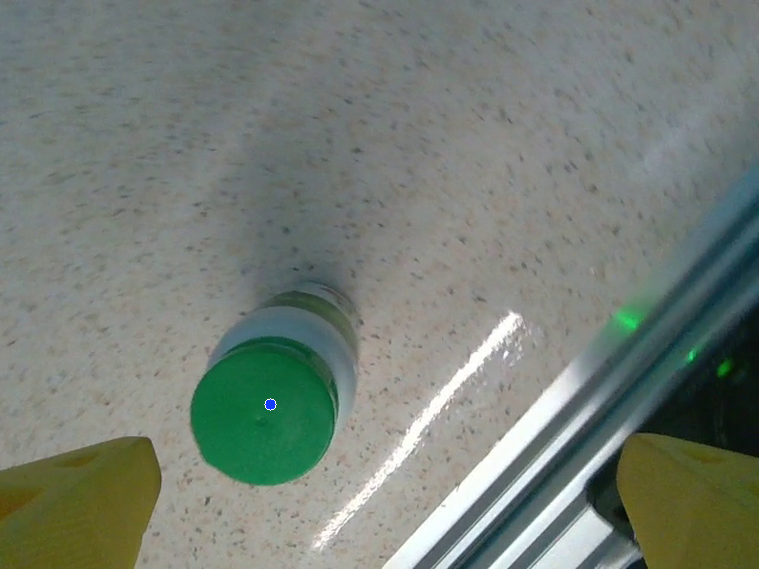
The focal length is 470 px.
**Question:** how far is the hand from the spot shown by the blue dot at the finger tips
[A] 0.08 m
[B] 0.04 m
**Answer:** B

